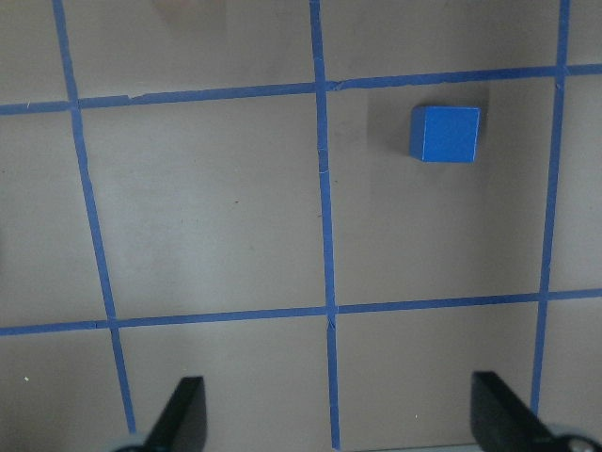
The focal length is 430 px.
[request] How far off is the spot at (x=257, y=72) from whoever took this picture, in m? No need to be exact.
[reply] 0.43 metres
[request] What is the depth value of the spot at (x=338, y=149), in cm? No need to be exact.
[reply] 45 centimetres
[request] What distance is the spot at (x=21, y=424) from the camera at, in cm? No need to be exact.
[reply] 53 centimetres
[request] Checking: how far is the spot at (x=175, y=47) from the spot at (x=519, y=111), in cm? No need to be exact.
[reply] 35 centimetres
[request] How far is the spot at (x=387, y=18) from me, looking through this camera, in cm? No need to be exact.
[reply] 42 centimetres
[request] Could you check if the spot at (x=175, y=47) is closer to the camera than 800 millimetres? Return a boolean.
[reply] true
